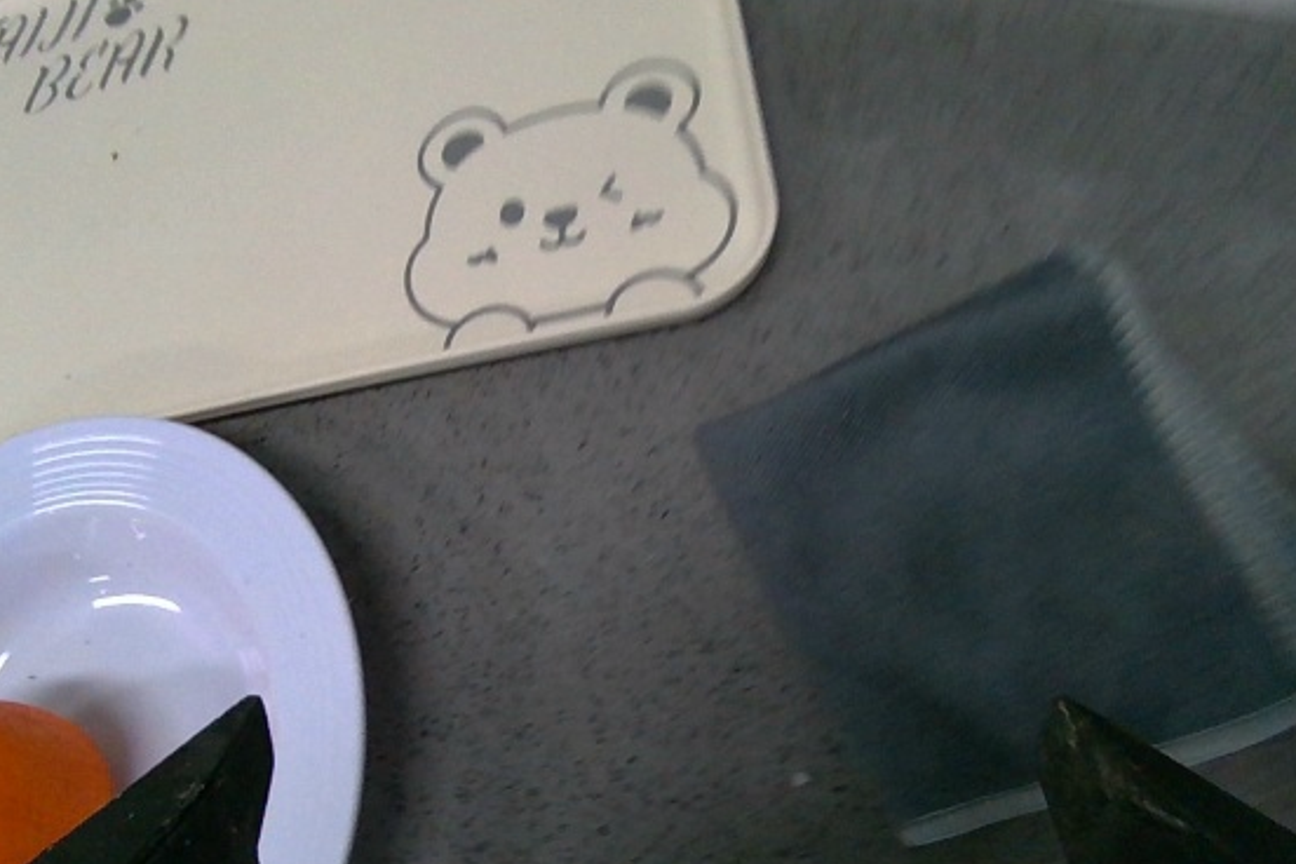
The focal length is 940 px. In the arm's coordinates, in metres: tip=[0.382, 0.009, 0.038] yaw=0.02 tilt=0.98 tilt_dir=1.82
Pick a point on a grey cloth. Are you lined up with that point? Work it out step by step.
Grey cloth: pixel (999, 517)
Spot straight below the gripper: (782, 840)
Offset right in the picture: about 0.063 m
Offset up in the picture: about 0.077 m
Picture right, in the arm's axes = (cos(yaw), sin(yaw)) = (cos(0.02), sin(0.02)) = (1.000, 0.020)
Picture up, in the arm's axes = (-sin(yaw), cos(yaw)) = (-0.020, 1.000)
Move = offset right * picture right + offset up * picture up = 0.063 * (1.000, 0.020) + 0.077 * (-0.020, 1.000) = (0.061, 0.078) m
Target = tip + move = (0.382, 0.009) + (0.061, 0.078) = (0.443, 0.087) m
Distance to move = sqrt(0.061^2 + 0.078^2) = 0.099 m
Lined up (within 0.02 m)? 0.099 >= 0.02, so no
